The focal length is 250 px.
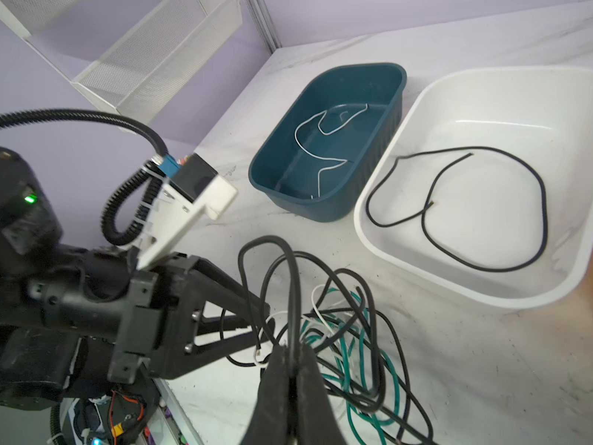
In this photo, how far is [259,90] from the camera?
62.6 centimetres

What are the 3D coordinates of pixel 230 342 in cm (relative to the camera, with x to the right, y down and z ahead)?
(-4.9, 8.3, 18.7)

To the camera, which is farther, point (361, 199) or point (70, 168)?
point (70, 168)

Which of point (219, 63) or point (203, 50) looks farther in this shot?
point (219, 63)

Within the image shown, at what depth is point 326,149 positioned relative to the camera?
41.1 centimetres

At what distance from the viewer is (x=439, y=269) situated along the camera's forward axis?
0.845 ft

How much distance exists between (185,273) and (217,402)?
0.617ft

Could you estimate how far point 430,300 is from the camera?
250mm

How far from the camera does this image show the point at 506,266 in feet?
0.78

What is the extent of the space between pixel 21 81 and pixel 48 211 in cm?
45.8

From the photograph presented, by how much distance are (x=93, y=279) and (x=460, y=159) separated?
0.38m

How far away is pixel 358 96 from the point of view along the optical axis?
16.46 inches

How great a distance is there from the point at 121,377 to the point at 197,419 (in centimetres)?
17.7

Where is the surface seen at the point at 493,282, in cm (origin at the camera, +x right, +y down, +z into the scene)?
(17.9, 5.1, 23.4)

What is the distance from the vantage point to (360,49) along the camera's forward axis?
0.53 m

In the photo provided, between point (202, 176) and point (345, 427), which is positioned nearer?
point (202, 176)

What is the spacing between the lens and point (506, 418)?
19.3 cm
